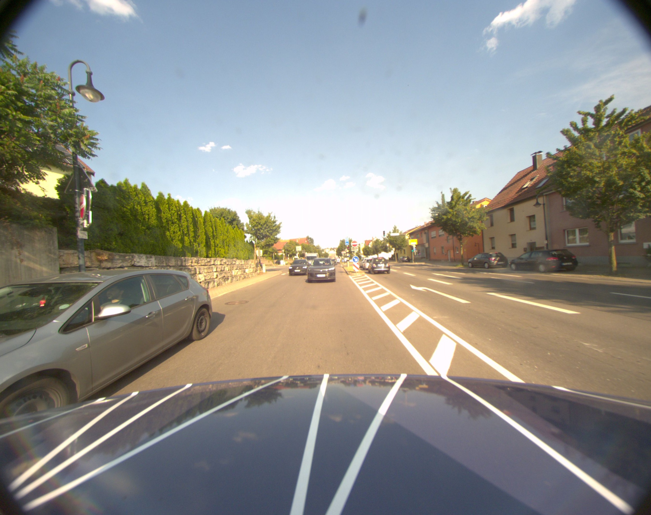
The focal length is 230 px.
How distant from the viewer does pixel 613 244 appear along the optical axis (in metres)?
14.3

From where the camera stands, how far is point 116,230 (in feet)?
26.6

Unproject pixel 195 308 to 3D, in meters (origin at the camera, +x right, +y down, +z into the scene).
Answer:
(-2.56, 0.93, 4.43)

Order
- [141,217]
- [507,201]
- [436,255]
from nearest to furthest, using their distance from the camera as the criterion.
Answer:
1. [141,217]
2. [507,201]
3. [436,255]

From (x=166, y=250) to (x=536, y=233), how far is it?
27.5 m

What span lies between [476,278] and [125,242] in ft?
59.0

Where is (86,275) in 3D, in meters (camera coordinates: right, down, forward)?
(-6.84, 0.46, 6.52)

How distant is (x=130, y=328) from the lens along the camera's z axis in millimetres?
2967

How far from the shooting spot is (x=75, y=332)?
7.69 feet

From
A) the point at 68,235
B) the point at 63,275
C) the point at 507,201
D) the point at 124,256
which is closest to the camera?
the point at 63,275

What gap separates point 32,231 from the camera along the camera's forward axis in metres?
5.23

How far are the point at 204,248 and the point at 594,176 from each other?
2070 cm

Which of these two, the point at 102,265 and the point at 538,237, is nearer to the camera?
the point at 102,265

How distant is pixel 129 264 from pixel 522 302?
43.8ft

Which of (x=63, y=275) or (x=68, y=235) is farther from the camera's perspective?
(x=68, y=235)

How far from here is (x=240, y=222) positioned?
3615 cm

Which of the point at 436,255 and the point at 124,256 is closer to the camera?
the point at 124,256

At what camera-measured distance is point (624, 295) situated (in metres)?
7.71

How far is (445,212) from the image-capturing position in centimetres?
2587

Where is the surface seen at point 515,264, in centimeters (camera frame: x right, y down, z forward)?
(1429, 35, 1729)

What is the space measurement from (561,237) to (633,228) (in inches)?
183

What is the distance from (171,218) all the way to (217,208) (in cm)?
2497

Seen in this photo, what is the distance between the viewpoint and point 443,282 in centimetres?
1315
